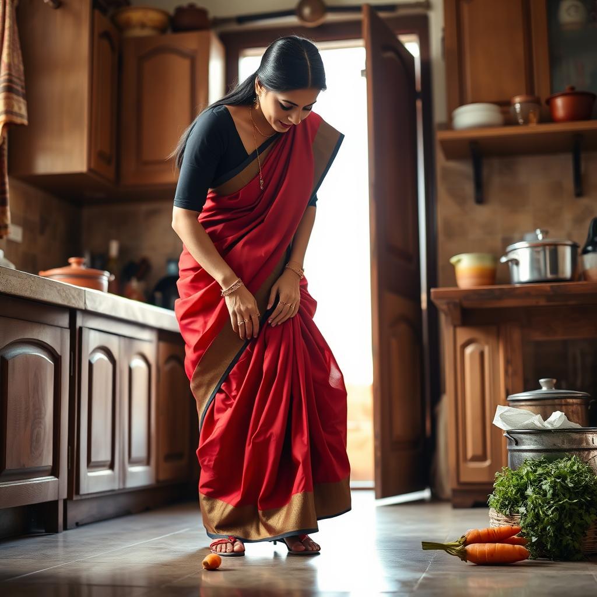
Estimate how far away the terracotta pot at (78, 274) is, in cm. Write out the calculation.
Edge pixels: (38, 273), (108, 290)
True span ≈ 27.5 cm
Span in the image = sqrt((108 - 38)^2 + (290 - 273)^2) = 72 px
Focal length ≈ 820 px
Distance = focal length * true span / span in the image = 820 * 27.5 / 72 = 313.2 cm
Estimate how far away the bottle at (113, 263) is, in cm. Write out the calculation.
Edge pixels: (113, 239), (113, 293)
True span ≈ 26.3 cm
Span in the image = 293 - 239 = 54 px
Distance = focal length * true span / span in the image = 820 * 26.3 / 54 = 399.4 cm
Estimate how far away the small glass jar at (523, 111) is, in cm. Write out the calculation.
Edge pixels: (525, 94), (525, 125)
True span ≈ 12.8 cm
Span in the image = 125 - 94 = 31 px
Distance = focal length * true span / span in the image = 820 * 12.8 / 31 = 338.6 cm
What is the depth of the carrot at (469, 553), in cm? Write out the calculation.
Edge pixels: (423, 549), (527, 550)
True span ≈ 23.6 cm
Span in the image = sqrt((527 - 423)^2 + (550 - 549)^2) = 104 px
Distance = focal length * true span / span in the image = 820 * 23.6 / 104 = 186.1 cm
